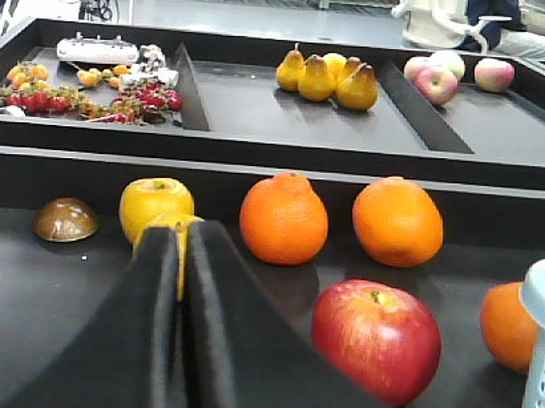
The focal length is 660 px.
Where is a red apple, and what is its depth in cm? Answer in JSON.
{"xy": [374, 330], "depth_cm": 54.1}
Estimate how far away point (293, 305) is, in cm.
69.1
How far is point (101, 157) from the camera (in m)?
0.805
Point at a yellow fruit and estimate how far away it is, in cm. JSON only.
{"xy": [149, 197], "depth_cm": 74.7}
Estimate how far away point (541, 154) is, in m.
1.244
